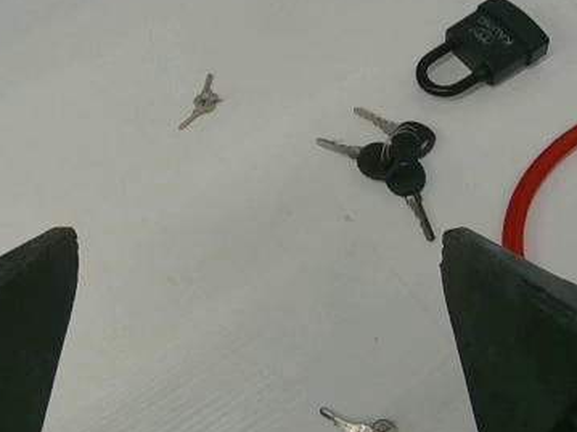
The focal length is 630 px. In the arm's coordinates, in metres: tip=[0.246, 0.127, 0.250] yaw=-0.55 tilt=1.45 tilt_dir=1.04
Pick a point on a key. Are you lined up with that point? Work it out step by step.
Key: pixel (383, 429)
Spot straight below the gripper: (336, 428)
Gap right in the image: about 0.026 m
Gap up in the image: about -0.002 m
Image right, in the arm's axes = (cos(yaw), sin(yaw)) = (cos(-0.55), sin(-0.55)) = (0.853, -0.523)
Image up, in the arm's axes = (-sin(yaw), cos(yaw)) = (0.523, 0.853)
Move = gap right * image right + gap up * image up = 0.026 * (0.853, -0.523) + (-0.002) * (0.523, 0.853) = (0.021, -0.015) m
Goal = tip + move = (0.246, 0.127) + (0.021, -0.015) = (0.267, 0.112) m
Distance to move = sqrt(0.021^2 + (-0.015)^2) = 0.026 m
Lined up (within 0.02 m)? 0.026 >= 0.02, so no
